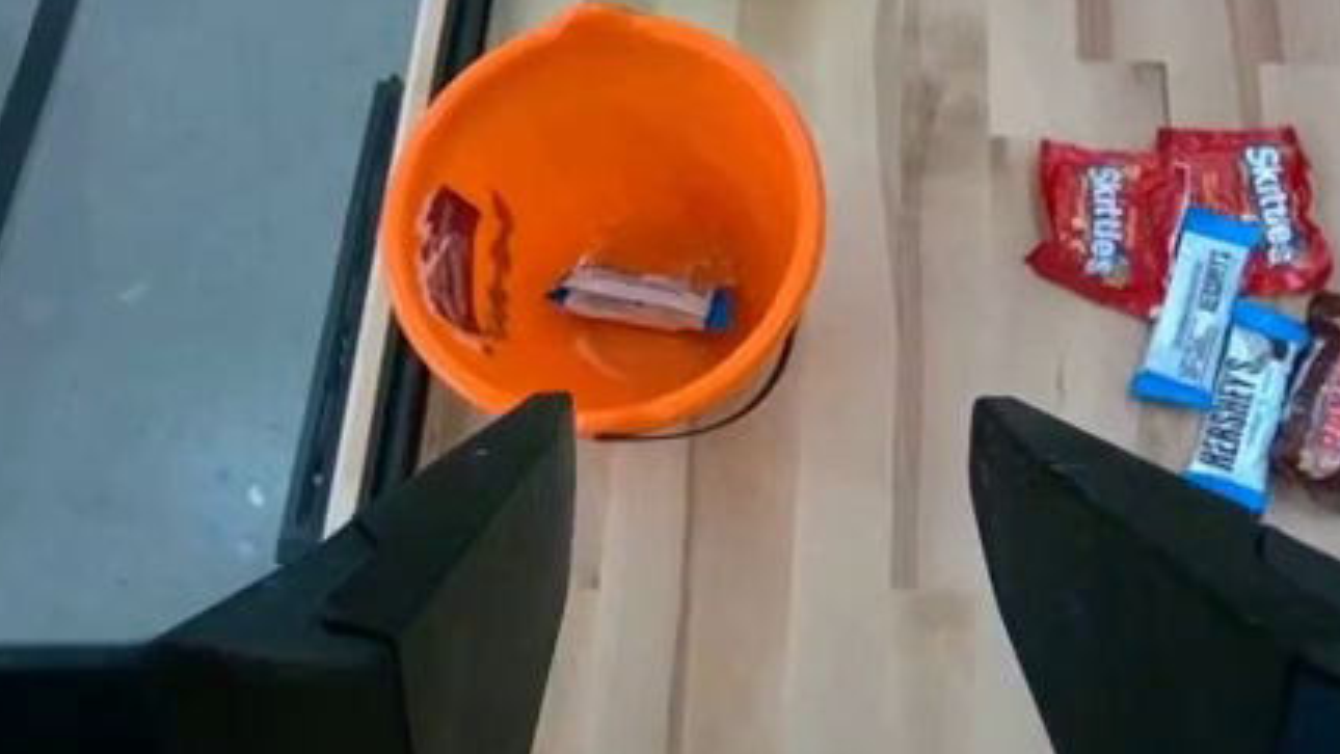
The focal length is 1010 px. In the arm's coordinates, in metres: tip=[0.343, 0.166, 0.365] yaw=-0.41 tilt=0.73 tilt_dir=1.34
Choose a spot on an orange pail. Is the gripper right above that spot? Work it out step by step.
Orange pail: at (612, 253)
Where the gripper would land: (846, 596)
Gap right in the picture ~ -0.106 m
Gap up in the picture ~ 0.163 m
Picture right, in the arm's axes = (cos(yaw), sin(yaw)) = (cos(-0.41), sin(-0.41)) = (0.917, -0.399)
Picture up, in the arm's axes = (-sin(yaw), cos(yaw)) = (0.399, 0.917)
Move = gap right * picture right + gap up * picture up = -0.106 * (0.917, -0.399) + 0.163 * (0.399, 0.917) = (-0.032, 0.192) m
Target = tip + move = (0.343, 0.166) + (-0.032, 0.192) = (0.311, 0.358) m
Length of the move = sqrt((-0.032)**2 + 0.192**2) = 0.195 m
Lined up (within 0.02 m)? 0.195 >= 0.02, so no
